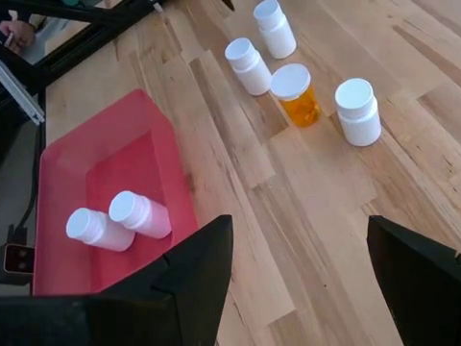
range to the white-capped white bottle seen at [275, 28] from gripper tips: 360 millimeters
